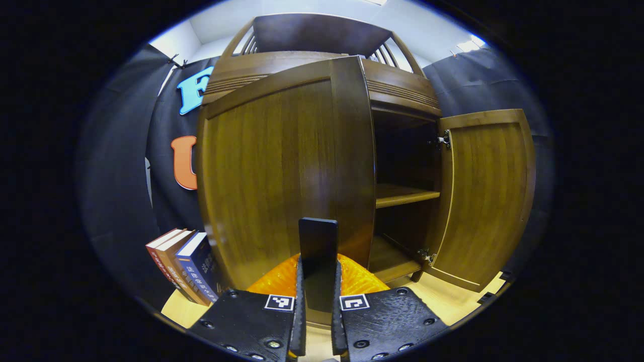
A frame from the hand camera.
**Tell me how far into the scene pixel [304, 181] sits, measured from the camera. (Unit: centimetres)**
14.7 centimetres from the camera.

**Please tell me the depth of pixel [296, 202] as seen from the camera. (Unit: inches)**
It's roughly 6.0 inches from the lens.

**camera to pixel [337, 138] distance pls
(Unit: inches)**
Roughly 5.2 inches from the viewpoint.

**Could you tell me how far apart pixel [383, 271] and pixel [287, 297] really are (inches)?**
My estimate is 18.6 inches.

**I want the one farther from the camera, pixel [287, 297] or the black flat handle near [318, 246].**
The black flat handle near [318, 246] is deeper.

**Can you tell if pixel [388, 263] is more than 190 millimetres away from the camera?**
Yes.

